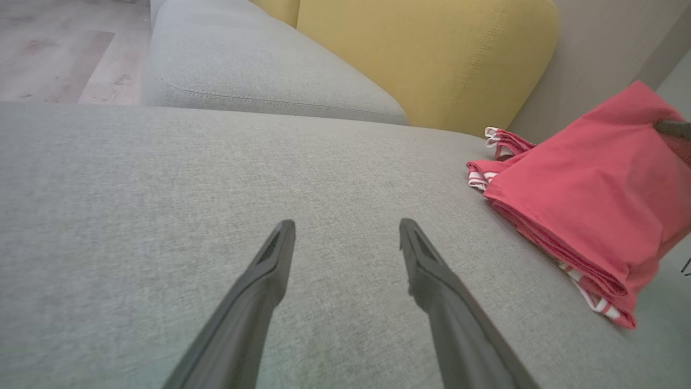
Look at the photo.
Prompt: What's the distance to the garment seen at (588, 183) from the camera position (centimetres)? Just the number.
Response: 22.3

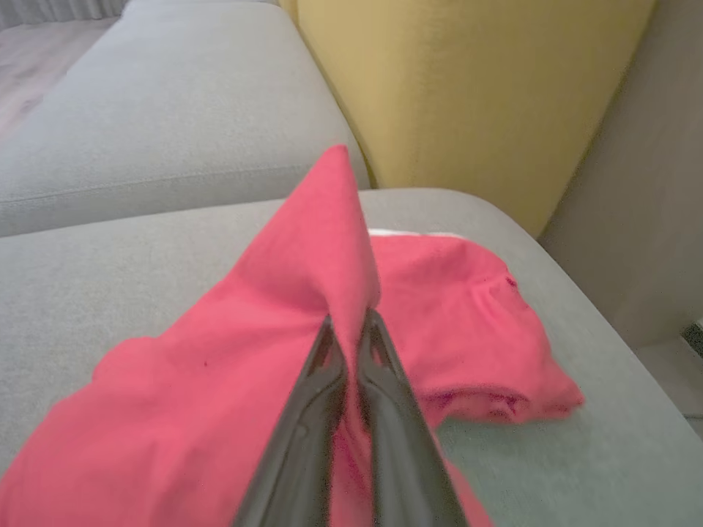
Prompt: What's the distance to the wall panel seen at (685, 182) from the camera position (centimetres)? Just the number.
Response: 45.1

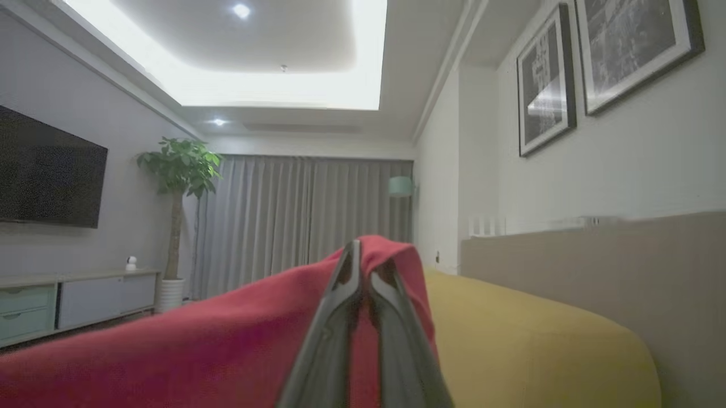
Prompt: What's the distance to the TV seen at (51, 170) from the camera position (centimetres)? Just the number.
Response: 192.9

